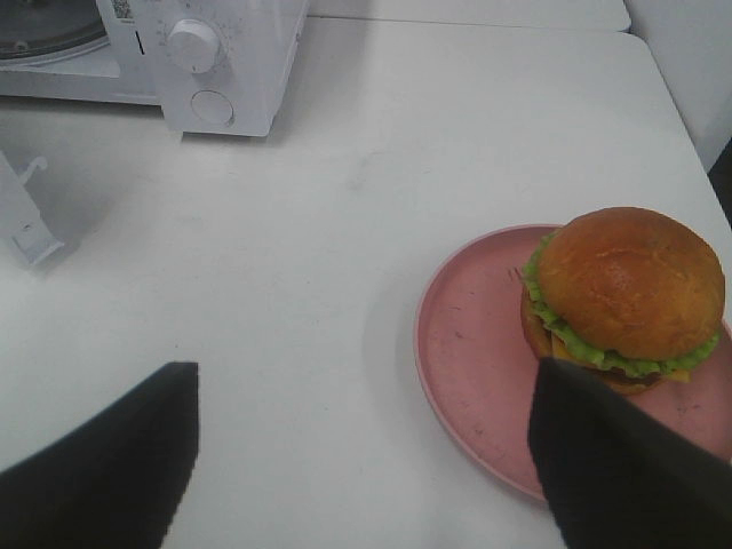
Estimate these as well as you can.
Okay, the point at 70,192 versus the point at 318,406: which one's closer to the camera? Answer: The point at 318,406
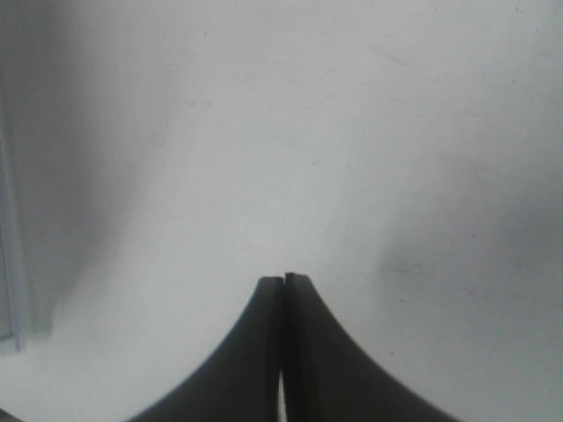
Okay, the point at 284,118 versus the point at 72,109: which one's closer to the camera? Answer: The point at 284,118
